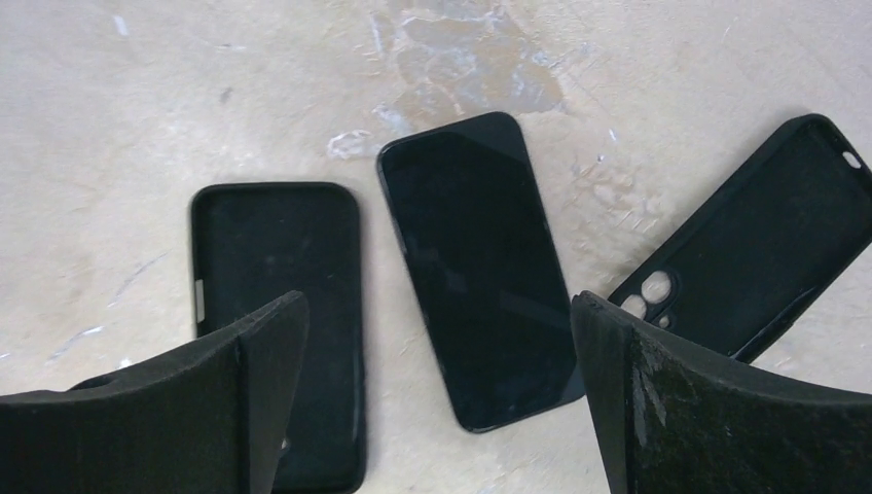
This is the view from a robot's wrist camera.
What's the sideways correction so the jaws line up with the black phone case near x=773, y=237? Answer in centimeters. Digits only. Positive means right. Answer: +17.3
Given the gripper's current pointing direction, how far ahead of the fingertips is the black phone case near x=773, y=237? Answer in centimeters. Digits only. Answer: 6.9
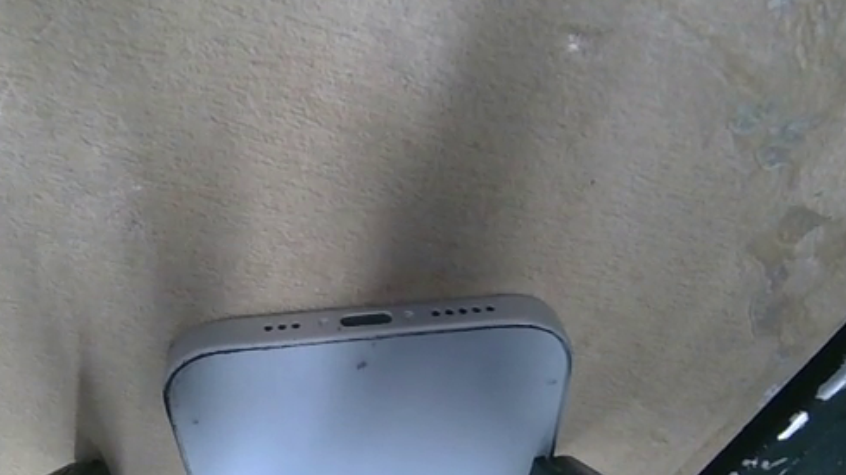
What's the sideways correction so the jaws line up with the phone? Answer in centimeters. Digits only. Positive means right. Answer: +0.8
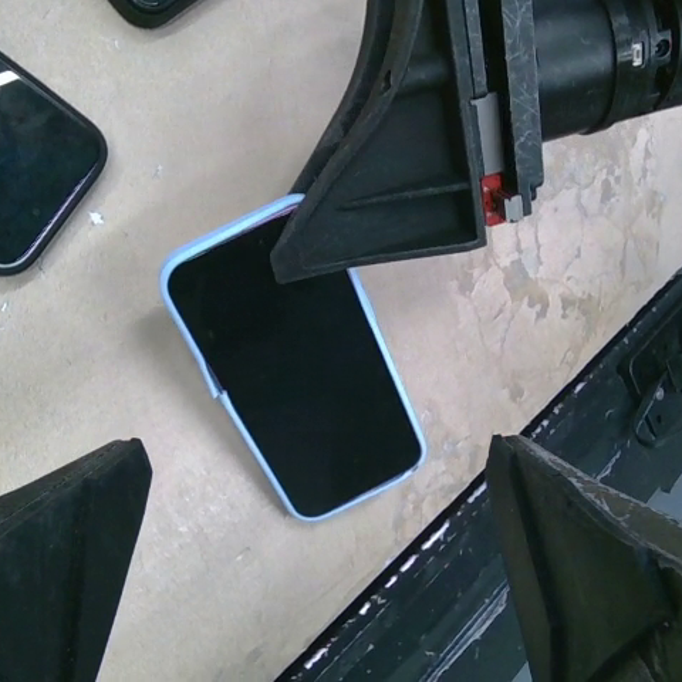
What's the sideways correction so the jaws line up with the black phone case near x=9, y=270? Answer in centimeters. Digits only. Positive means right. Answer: -12.5
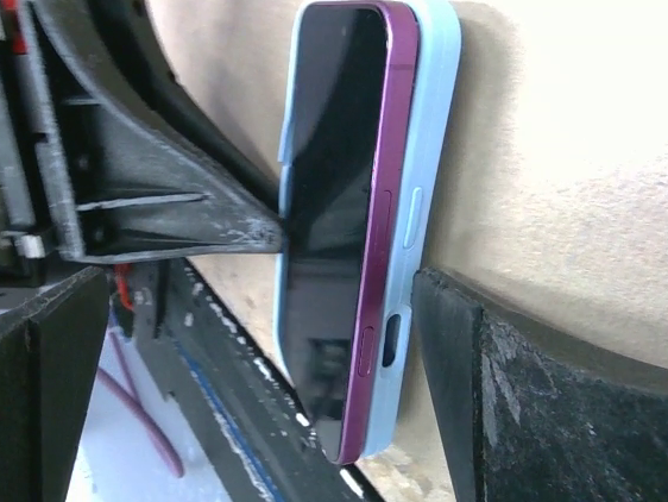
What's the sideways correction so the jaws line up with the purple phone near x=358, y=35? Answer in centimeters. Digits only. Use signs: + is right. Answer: +2.7
